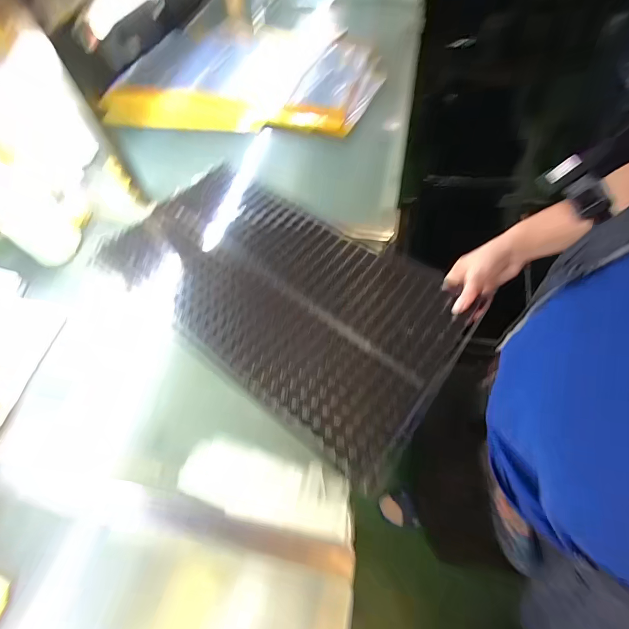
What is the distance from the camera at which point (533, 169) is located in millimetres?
1629

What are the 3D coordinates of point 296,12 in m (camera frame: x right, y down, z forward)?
(-0.071, -1.207, 1.306)

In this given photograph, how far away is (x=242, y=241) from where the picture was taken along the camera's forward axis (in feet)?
1.997

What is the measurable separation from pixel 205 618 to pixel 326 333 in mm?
505

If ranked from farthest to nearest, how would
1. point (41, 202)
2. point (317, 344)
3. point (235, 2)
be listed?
point (235, 2) → point (41, 202) → point (317, 344)

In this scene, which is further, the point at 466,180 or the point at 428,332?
the point at 466,180

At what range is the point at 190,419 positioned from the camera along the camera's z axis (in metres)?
0.562

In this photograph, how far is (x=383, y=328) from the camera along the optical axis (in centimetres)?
51.3

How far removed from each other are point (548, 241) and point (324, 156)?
24.20 inches

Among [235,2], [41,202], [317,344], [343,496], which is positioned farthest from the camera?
[235,2]

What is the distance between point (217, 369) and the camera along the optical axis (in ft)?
1.587

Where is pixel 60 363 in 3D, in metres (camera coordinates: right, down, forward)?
(-0.420, 0.082, 0.540)

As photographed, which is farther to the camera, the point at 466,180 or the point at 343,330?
the point at 466,180

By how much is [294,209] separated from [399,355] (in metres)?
0.369

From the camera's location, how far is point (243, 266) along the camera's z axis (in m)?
0.573

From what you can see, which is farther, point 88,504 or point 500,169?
point 500,169

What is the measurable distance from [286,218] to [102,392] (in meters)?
0.447

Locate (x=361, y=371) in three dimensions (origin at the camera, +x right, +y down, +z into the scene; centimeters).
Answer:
(6.9, 8.3, 47.6)

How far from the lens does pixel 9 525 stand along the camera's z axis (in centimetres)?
39.9

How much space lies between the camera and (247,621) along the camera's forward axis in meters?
0.548

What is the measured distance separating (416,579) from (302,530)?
3.209 feet

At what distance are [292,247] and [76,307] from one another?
0.397 metres

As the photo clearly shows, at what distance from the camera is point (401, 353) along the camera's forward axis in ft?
1.607
